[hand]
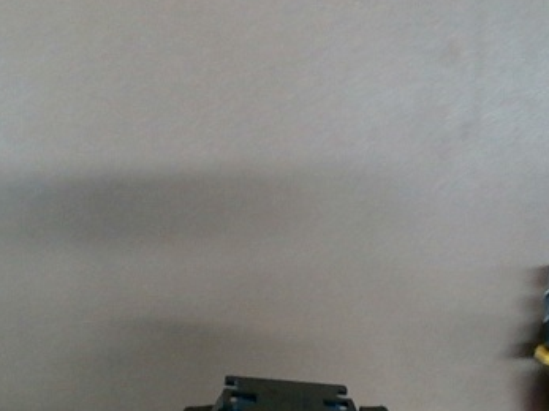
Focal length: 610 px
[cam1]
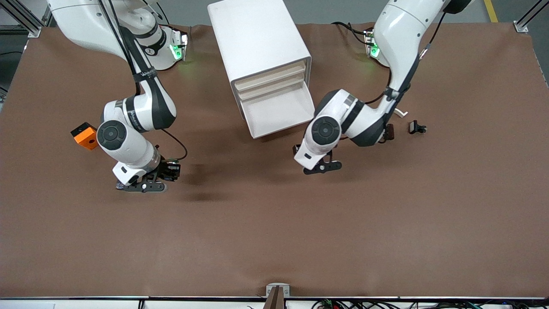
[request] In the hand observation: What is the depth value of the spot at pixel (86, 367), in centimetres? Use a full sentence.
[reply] The distance from the camera to the spot at pixel (86, 367) comes out to 26.6cm.
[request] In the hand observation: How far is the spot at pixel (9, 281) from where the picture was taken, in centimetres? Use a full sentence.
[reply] The z-distance from the camera to the spot at pixel (9, 281) is 26.5cm.
